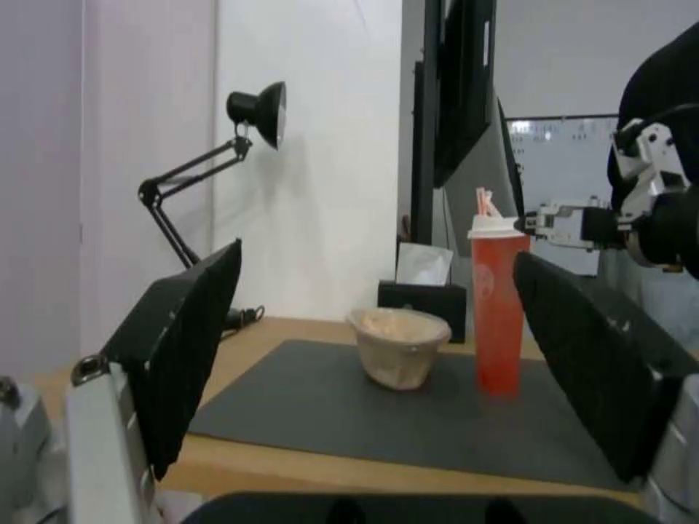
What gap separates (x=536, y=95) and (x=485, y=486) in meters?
3.16

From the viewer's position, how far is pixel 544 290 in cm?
10.5

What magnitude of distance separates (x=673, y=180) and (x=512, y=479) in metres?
0.27

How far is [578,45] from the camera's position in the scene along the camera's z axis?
9.285ft

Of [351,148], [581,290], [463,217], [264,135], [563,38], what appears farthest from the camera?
[563,38]

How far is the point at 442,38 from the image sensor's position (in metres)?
1.13

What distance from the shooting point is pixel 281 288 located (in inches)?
39.73

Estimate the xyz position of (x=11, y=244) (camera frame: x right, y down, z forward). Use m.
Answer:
(-0.832, -0.035, 0.851)

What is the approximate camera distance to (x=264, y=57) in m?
1.00

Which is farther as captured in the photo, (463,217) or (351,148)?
(463,217)

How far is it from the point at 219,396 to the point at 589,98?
11.015 feet

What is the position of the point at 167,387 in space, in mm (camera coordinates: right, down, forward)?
(-44, 22, 84)

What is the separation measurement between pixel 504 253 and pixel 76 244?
1.17 m

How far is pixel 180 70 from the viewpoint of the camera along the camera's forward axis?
1.00 meters

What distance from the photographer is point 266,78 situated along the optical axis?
1002 mm

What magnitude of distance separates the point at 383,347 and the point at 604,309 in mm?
407

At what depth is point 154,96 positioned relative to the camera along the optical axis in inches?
39.98

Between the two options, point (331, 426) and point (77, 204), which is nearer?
point (331, 426)

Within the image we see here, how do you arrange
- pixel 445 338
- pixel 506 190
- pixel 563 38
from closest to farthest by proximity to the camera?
pixel 445 338 < pixel 506 190 < pixel 563 38

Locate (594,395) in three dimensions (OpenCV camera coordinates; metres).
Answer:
(0.060, 0.024, 0.086)

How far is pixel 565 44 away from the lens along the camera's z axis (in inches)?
112.03

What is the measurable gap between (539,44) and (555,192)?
930 mm

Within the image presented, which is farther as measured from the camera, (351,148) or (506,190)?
(506,190)
